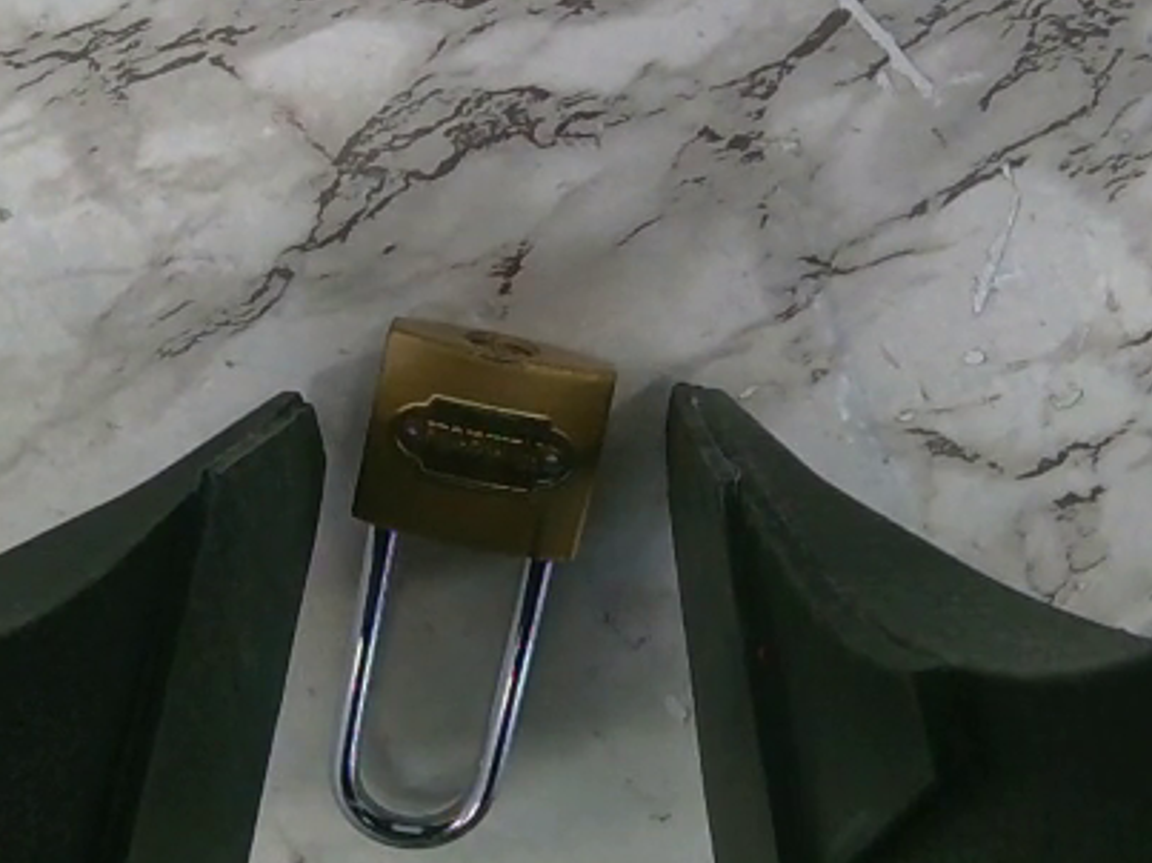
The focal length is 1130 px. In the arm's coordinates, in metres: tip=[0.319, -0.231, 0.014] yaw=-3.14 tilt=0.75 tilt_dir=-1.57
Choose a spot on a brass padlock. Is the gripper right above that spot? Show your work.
Brass padlock: at (487, 418)
Spot straight below the gripper: (490, 414)
Gap right in the picture ≈ 0.000 m
Gap up in the picture ≈ 0.001 m
Picture right, in the arm's axes = (cos(yaw), sin(yaw)) = (cos(-3.14), sin(-3.14)) = (-1.000, -0.002)
Picture up, in the arm's axes = (-sin(yaw), cos(yaw)) = (0.002, -1.000)
Move = gap right · picture right + gap up · picture up = 0.000 · (-1.000, -0.002) + 0.001 · (0.002, -1.000) = (0.000, -0.001) m
New position = tip + move = (0.319, -0.231) + (0.000, -0.001) = (0.319, -0.232) m
Distance to move = √(0.000² + (-0.001)²) = 0.001 m
Lined up (within 0.02 m)? 0.001 < 0.02, so yes
